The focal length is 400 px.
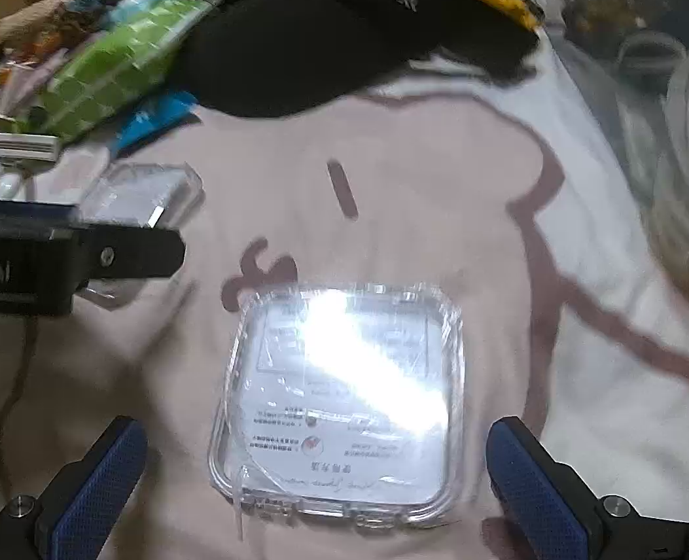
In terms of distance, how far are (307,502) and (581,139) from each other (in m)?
0.211

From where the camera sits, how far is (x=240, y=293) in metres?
0.149

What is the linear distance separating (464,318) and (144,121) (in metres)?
0.218

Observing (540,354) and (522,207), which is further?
(522,207)

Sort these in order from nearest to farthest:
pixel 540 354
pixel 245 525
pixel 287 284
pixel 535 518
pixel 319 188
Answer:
pixel 535 518, pixel 245 525, pixel 540 354, pixel 287 284, pixel 319 188

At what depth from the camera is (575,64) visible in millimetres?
223

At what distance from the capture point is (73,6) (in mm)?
218

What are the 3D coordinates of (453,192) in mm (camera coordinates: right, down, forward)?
(46, -37, 166)

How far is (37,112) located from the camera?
0.741 feet

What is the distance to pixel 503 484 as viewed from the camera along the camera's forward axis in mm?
92

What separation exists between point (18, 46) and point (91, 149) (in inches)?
10.49

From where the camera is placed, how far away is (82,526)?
59 mm

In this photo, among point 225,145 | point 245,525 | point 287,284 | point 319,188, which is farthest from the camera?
point 225,145

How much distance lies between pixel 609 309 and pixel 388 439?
9.4 cm

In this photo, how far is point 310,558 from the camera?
0.092 metres

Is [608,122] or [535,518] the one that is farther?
[608,122]

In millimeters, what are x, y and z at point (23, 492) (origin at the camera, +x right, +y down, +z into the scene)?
(-124, 82, 103)

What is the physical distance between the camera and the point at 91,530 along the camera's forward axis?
6.2cm

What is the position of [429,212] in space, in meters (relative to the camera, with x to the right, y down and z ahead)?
(0.035, -0.028, 0.161)

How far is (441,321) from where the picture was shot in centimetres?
13.1

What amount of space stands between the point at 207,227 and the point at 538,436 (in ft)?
0.508

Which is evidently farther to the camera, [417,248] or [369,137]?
[369,137]

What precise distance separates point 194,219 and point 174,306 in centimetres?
4.8
